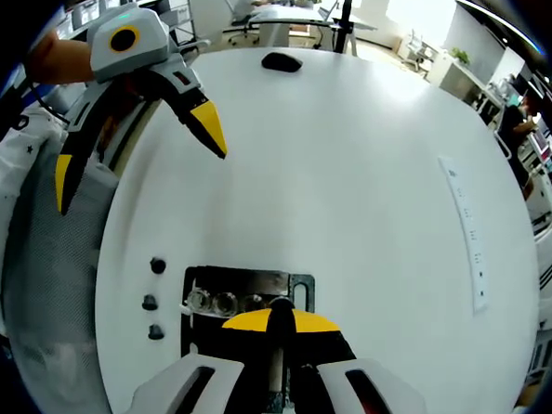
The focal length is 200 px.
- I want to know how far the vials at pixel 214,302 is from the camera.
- 13.7 centimeters
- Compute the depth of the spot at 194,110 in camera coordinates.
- 13.1 centimeters
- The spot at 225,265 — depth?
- 19.8 centimeters
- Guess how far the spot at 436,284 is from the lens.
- 18.6 centimeters
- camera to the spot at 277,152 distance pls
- 26.6 centimeters
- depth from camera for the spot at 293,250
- 20.8 centimeters
